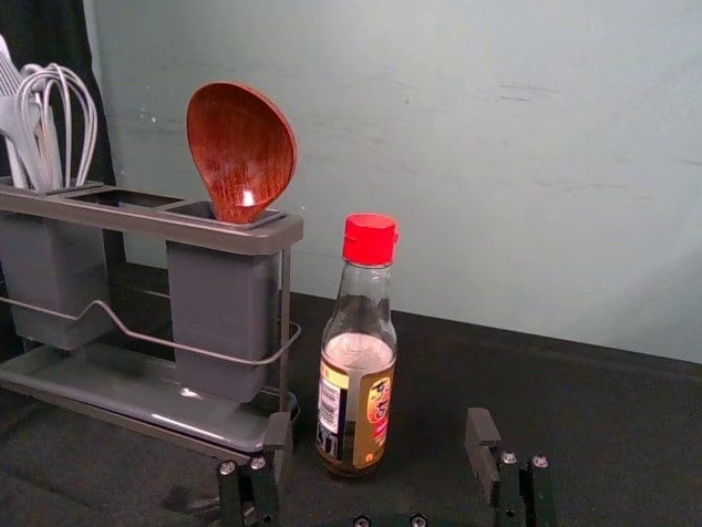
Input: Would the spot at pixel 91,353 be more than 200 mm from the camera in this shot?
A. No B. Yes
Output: B
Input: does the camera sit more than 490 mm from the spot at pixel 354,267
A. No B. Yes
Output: A
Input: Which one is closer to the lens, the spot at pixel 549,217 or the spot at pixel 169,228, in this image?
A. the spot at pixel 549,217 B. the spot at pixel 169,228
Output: B
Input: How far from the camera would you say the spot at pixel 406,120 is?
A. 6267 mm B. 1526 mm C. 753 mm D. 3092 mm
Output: C
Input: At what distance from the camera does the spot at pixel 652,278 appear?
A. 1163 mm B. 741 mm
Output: B
